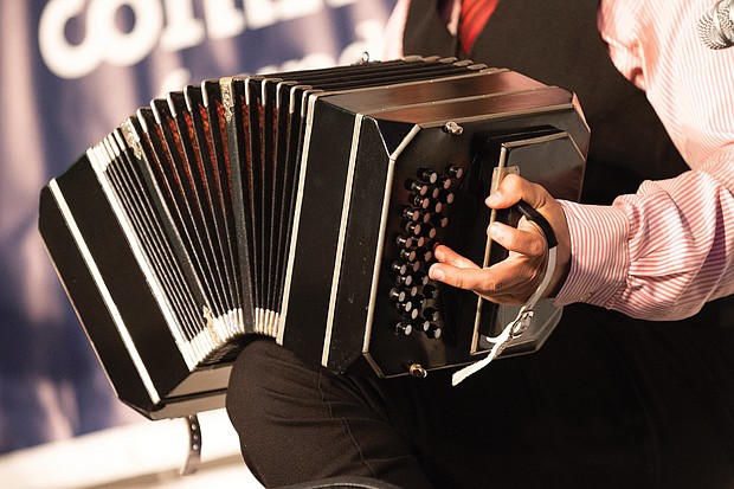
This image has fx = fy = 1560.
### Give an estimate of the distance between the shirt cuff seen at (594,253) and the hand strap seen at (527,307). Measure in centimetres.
7.5 cm

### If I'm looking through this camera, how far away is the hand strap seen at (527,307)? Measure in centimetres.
136.2 cm

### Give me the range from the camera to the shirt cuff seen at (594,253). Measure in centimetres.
135.5 cm

